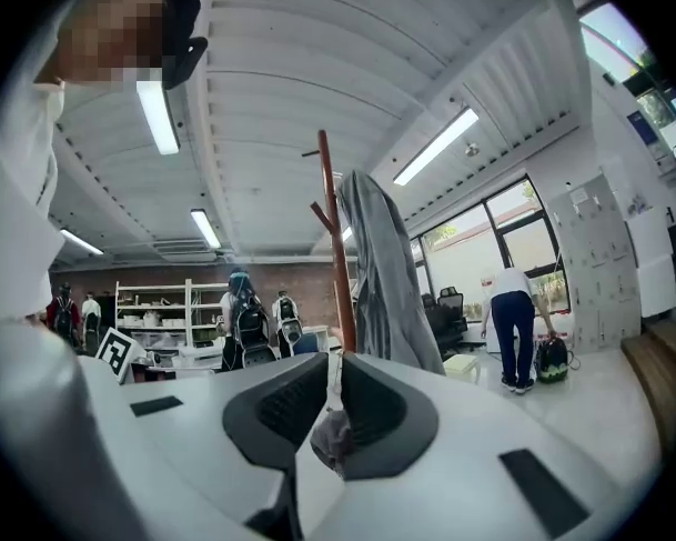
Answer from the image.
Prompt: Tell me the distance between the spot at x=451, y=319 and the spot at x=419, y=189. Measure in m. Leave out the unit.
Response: 2.36

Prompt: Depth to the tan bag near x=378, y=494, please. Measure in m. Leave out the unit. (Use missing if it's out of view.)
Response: missing

